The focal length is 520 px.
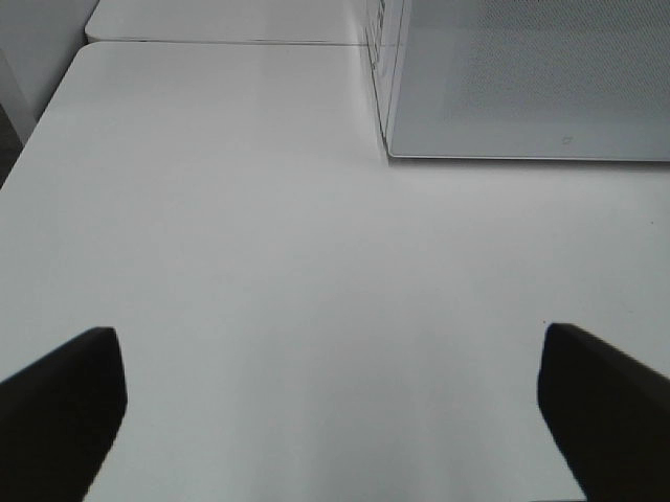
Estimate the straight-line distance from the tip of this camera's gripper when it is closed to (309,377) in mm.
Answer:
250

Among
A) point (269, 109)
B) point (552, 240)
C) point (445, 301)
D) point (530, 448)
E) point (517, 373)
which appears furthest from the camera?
point (269, 109)

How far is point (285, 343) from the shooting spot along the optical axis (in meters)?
0.377

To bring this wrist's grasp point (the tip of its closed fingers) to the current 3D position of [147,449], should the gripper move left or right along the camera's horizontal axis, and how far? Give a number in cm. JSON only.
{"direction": "left", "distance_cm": 11.5}

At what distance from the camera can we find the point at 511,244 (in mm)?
445

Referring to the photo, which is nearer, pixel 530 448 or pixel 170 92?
pixel 530 448

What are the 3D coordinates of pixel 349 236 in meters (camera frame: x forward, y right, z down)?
(0.452, 0.014, 0.008)

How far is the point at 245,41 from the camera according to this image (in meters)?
0.675

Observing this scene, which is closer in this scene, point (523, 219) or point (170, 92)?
point (523, 219)

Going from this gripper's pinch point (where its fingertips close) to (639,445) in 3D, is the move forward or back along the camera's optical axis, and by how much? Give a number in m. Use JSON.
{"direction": "back", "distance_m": 0.033}

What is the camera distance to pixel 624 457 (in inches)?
3.62

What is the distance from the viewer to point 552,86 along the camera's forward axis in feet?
1.493

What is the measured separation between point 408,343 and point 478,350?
0.051 m

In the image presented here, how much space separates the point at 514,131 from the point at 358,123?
0.532 ft

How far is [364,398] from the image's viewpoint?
0.351 m

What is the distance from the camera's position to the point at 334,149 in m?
0.533

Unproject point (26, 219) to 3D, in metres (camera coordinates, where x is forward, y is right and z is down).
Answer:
(0.456, -0.268, -0.008)

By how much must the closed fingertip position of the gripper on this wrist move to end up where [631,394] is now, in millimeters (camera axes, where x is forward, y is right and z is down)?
(-31, 51, -3)

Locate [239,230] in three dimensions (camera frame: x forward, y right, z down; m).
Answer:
(0.453, -0.082, 0.002)

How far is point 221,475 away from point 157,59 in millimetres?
507

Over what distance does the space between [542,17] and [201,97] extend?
36.3 centimetres

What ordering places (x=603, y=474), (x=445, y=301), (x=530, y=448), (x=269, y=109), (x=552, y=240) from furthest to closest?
(x=269, y=109) > (x=552, y=240) > (x=445, y=301) > (x=530, y=448) > (x=603, y=474)

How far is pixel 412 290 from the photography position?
41.4 centimetres

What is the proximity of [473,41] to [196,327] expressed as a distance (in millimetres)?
313

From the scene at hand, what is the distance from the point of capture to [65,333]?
0.377m

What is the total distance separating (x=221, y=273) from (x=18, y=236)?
0.588ft

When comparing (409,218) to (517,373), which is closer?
(517,373)
